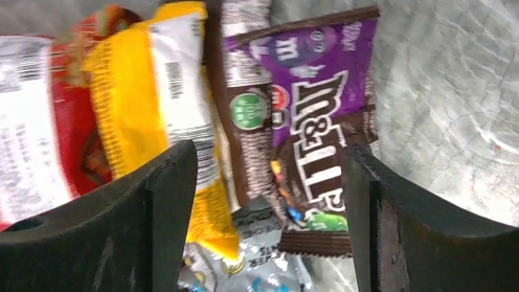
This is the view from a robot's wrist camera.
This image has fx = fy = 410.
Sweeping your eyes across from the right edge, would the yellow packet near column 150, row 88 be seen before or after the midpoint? after
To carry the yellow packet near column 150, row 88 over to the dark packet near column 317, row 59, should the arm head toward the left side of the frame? no
